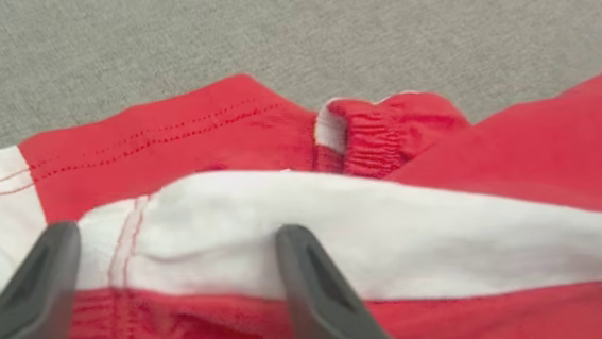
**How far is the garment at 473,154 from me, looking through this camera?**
0.176 metres

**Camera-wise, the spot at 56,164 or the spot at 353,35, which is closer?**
the spot at 56,164

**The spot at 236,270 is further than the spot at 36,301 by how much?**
0.031 metres

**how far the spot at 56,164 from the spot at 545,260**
0.146 metres

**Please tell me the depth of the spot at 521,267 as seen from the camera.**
0.141 metres

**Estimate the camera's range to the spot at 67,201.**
0.158 metres

